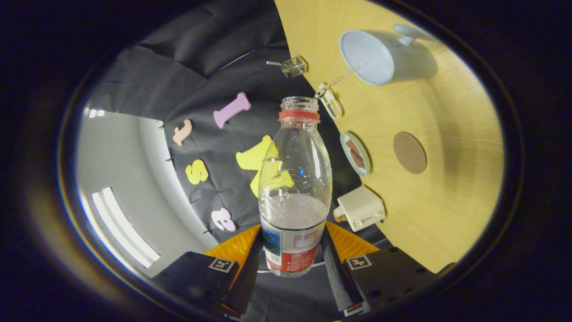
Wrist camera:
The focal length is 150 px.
Q: At what distance from the camera does the small green dish located at 355,154 appear (centimeters)? Answer in a sentence.
A: The distance between the lens and the small green dish located at 355,154 is 56.1 cm.
Q: From where this photo was taken, how far away is pixel 220,257 (centimeters)? Tell me briefly.
A: Pixel 220,257 sits 7.3 cm from the camera.
Q: Guess how far the round brown coaster located at 410,152 is from the lens. In centimeters, please. Answer in a sentence.
A: Seen from the camera, the round brown coaster located at 410,152 lies at a depth of 23.0 cm.
Q: How far back from the lens is pixel 199,197 (centimeters)? Answer in a sentence.
A: From the viewpoint of this photo, pixel 199,197 is 107.3 cm away.
Q: So is the small packet located at 331,105 further from the camera than 20 cm, would you say?
A: Yes.
Q: How much distance separates the camera from pixel 364,140 (centimeters)? Answer in a sentence.
A: The distance between the camera and pixel 364,140 comes out to 45.0 cm.
Q: need distance the small packet located at 331,105 to the small green dish located at 355,154
In centimeters, please. Answer in a sentence.
A: Measured point to point, the small packet located at 331,105 and the small green dish located at 355,154 are 24.6 cm apart.
Q: Which has the lower depth value, pixel 377,172 or pixel 234,129? Answer in a sentence.
A: In the comparison between pixel 377,172 and pixel 234,129, the closer to the camera is pixel 377,172.
